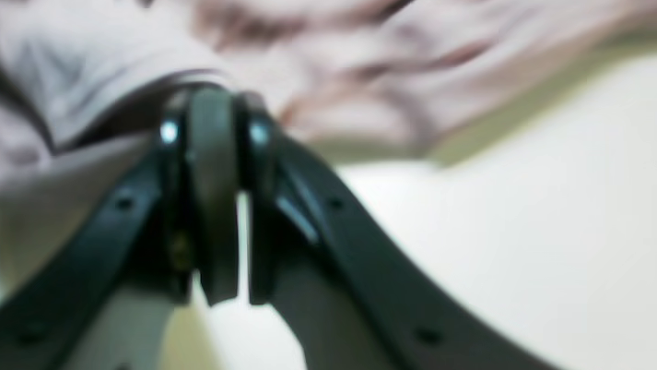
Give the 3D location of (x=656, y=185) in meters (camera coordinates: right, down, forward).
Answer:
(0.156, 0.000, 0.278)

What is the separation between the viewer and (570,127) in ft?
0.938

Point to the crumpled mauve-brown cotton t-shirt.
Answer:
(288,6)

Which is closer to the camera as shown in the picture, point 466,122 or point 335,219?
point 335,219

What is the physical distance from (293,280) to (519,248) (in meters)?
0.195

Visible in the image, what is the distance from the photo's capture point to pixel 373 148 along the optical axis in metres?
0.252

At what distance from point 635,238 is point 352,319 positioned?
0.242 meters

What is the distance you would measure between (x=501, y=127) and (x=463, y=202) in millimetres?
43

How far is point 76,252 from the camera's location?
6.8 cm

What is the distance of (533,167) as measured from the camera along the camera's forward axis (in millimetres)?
276

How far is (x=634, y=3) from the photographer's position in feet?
0.942

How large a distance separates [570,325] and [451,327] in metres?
0.208

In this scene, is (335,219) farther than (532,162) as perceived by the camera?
No

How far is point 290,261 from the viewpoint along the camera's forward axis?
0.294 ft

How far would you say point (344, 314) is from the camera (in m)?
0.071

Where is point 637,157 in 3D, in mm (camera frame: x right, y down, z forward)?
(151, -14, 283)

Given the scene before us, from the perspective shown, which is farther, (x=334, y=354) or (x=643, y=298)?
(x=643, y=298)

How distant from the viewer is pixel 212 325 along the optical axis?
0.231m
